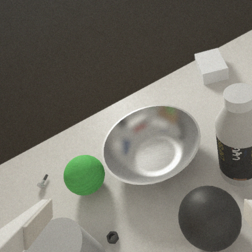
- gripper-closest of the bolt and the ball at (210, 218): ball
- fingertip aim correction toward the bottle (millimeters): right by 92, then up by 17
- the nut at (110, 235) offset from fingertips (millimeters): left by 49, then down by 116, then forward by 171
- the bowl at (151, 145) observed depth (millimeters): 403
